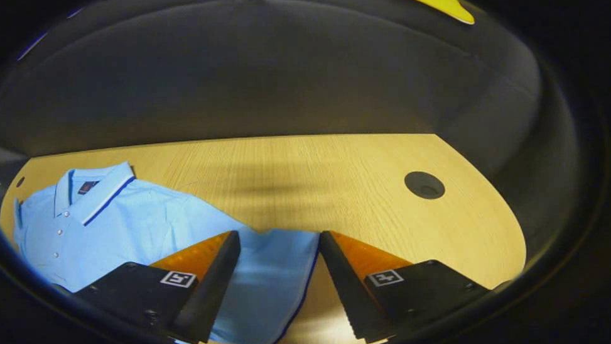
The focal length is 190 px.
Q: Which lies at a shorter distance from the camera: the point at (300,304) or the point at (182,115)?
A: The point at (300,304).
Q: Is the point at (270,244) nearer to the point the photo was taken from than the point at (176,167)? True or false?
A: True.
Q: Range to the point at (275,60)?
A: 0.175 m.
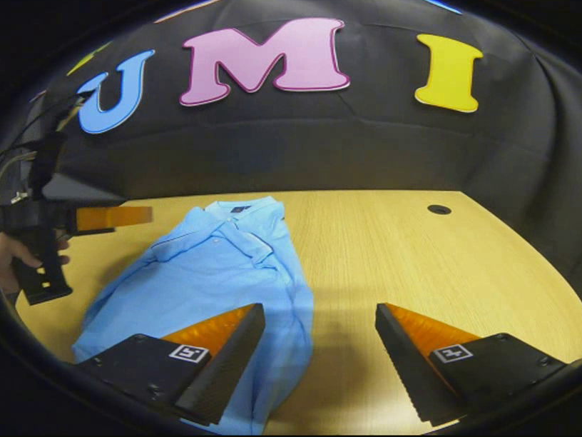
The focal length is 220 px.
Q: Which lies at a shorter distance from the camera: the point at (156,188) or the point at (210,111)?
A: The point at (210,111).
Q: Is the point at (172,313) nearer to the point the photo was taken from than the point at (221,98)? True or false?
A: True.
Q: Range to the point at (356,153)?
A: 0.496 m.
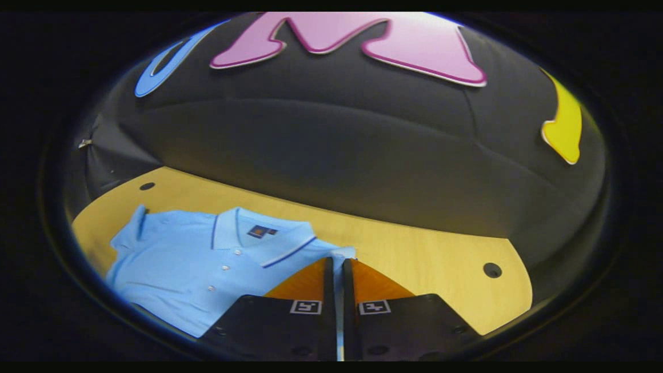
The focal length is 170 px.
Q: Which lies at a shorter distance from the camera: the point at (246,159) or the point at (309,78)?
A: The point at (309,78).
Q: Is the point at (299,200) nearer to the point the photo was taken from than the point at (352,137)? True or false?
A: False.
Q: Range to the point at (459,116)?
A: 0.159 m.
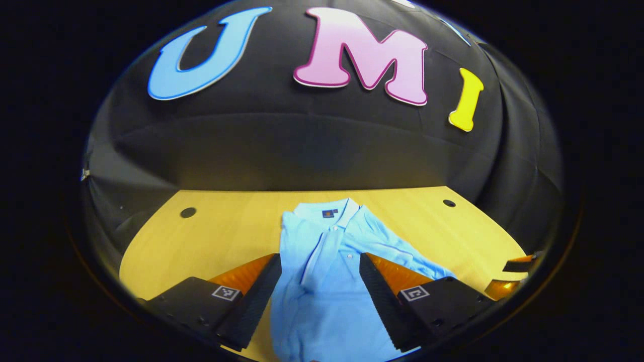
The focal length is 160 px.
Q: Which lies at a shorter distance from the camera: the point at (244,244) or the point at (257,203)?
A: The point at (244,244).
Q: Is the point at (212,162) nearer to the point the photo was taken from than the point at (374,259)? True or false?
A: False.
Q: Range to the point at (345,254)?
A: 0.260 m.
